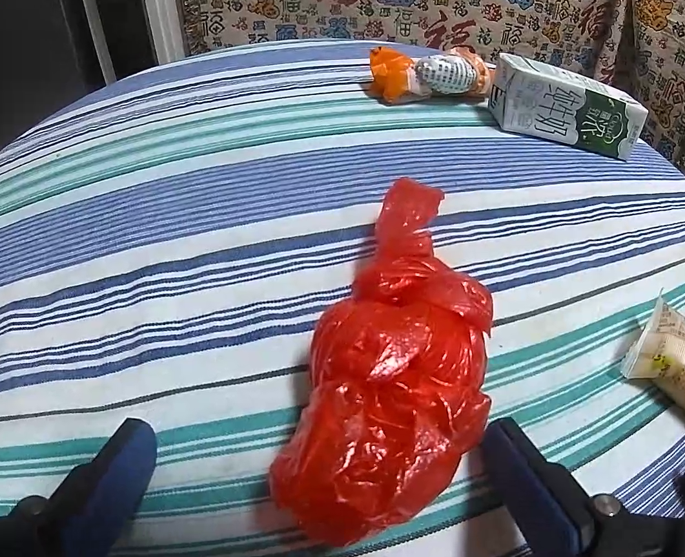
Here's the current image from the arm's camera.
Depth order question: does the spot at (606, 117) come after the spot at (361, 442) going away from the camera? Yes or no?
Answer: Yes
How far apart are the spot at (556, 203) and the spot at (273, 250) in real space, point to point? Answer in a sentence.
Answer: The straight-line distance between the spot at (556, 203) and the spot at (273, 250) is 15.0 cm.
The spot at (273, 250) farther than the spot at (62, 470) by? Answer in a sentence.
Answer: In this image, the spot at (273, 250) is behind the spot at (62, 470) by roughly 6.5 cm.
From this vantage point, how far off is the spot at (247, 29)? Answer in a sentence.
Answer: The range from the camera to the spot at (247, 29) is 65.0 cm.
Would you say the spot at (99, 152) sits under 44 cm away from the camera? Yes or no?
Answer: Yes
